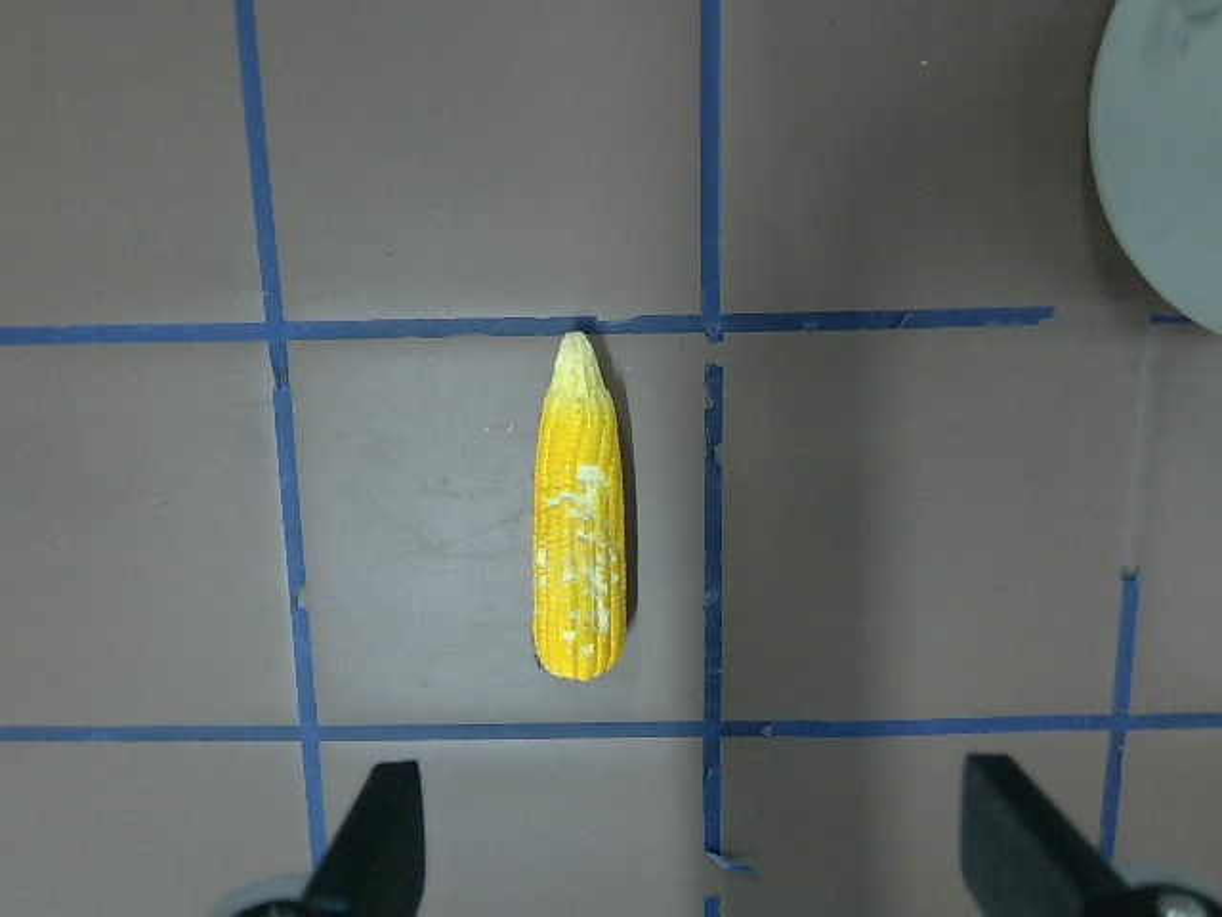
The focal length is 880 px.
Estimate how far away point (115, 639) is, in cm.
52.0
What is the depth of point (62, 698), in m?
0.528
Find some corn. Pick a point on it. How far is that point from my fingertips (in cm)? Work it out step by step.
Where the fingertips would meet: at (684, 778), depth ≈ 16.0 cm
Corn: at (579, 472), depth ≈ 45.4 cm
Ahead = object depth - fingertip depth = 45.4 - 16.0 = 29.4 cm
Right of the fingertips ≈ -3.2 cm
Down from the fingertips ≈ -5.0 cm
Total distance = sqrt(ahead^2 + right^2 + down^2) = sqrt(29.4^2 + (-3.2)^2 + (-5.0)^2) = 30.0 cm
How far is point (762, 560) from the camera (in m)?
0.506
